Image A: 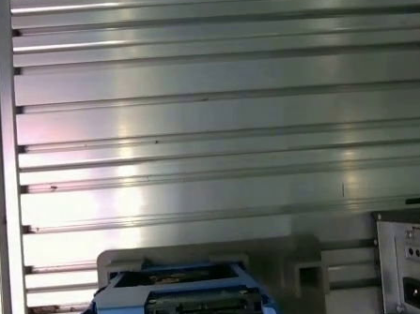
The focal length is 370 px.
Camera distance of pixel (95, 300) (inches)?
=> 8.6 inches
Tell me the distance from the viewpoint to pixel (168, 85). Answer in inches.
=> 15.1 inches
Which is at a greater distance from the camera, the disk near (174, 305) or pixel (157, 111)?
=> Pixel (157, 111)
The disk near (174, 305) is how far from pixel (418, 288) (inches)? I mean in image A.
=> 9.4 inches
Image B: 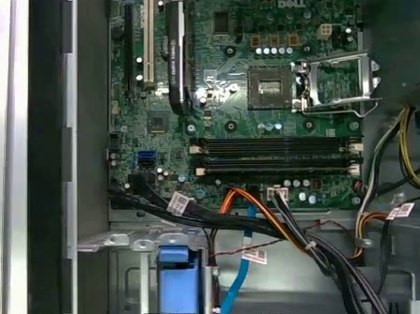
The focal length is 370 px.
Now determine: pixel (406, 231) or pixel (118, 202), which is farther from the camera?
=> Pixel (118, 202)
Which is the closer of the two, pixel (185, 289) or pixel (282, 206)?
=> Pixel (185, 289)
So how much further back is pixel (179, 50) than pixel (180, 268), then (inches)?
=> 3.4 inches
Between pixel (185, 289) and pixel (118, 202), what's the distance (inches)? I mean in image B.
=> 6.2 inches
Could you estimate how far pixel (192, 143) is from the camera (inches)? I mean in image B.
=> 13.9 inches
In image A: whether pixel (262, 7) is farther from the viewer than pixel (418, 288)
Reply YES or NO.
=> YES
